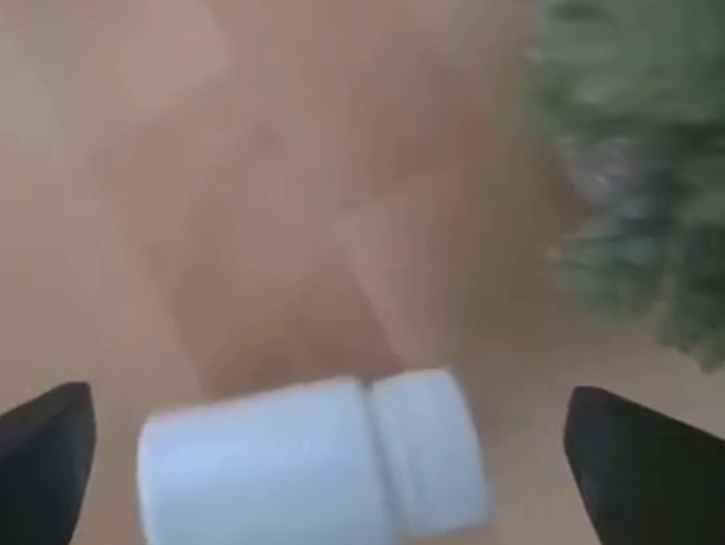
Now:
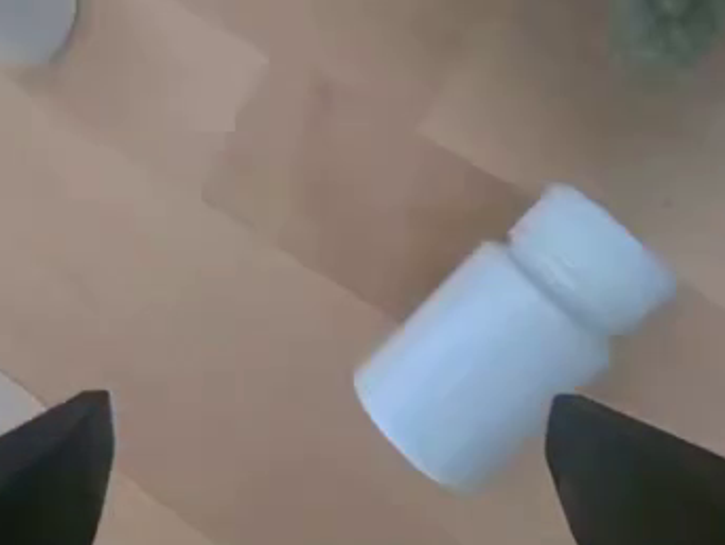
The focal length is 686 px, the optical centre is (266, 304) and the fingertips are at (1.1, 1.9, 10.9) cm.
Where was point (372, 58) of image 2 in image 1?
[328, 136]
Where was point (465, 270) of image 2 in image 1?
[313, 387]
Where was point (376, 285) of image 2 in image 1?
[211, 351]
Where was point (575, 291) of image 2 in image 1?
[404, 475]
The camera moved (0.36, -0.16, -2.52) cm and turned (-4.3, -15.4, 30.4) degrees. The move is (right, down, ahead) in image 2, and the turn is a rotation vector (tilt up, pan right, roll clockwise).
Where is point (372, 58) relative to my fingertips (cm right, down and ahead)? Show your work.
In image 1: (328, 136)
Lens distortion: small
Without the rotation = (328, 136) rotated by (4.3, 15.4, -30.4) degrees = (401, 15)
Parallax in y = 15 - 58 = -43 px
Pixels from centre = 15 - 304 = -289 px
Depth = (focal length * move down - pixels from centre * move ahead) / parallax = (686 * (-0.16) - (-289) * (-2.52)) / (-43) = (-109.76 - 728.28) / (-43) = -838.04 / (-43) = 19.5 cm
Right of the camera = (x - centre x) * depth / focal length = (372 - 266) * 19.5 / 686 = 3.0 cm
Down from the camera = (y - centre y) * depth / focal length = (58 - 304) * 19.5 / 686 = -7.0 cm
From the fingertips = (right, down, depth) - fingertips = (3.0, -7.0, 19.5) - (1.1, 1.9, 10.9) = (1.9, -8.9, 8.6) cm
Between the fingers? no
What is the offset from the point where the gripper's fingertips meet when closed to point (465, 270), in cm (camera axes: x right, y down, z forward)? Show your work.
In image 1: (313, 387)
Lens distortion: small
Without the rotation = (313, 387) rotated by (4.3, 15.4, -30.4) degrees = (522, 254)
Parallax in x = 522 - 465 = 57 px
Pixels from centre = 522 - 266 = 256 px
Depth = (focal length * move right - pixels from centre * move ahead) / parallax = (686 * 0.36 - 256 * (-2.52)) / 57 = (246.96 - (-645.12)) / 57 = 892.08 / 57 = 15.7 cm
Right of the camera = (x - centre x) * depth / focal length = (465 - 266) * 15.7 / 686 = 4.6 cm
Down from the camera = (y - centre y) * depth / focal length = (270 - 304) * 15.7 / 686 = -0.8 cm
From the fingertips = (right, down, depth) - fingertips = (4.6, -0.8, 15.7) - (1.1, 1.9, 10.9) = (3.5, -2.7, 4.8) cm
Between the fingers? no
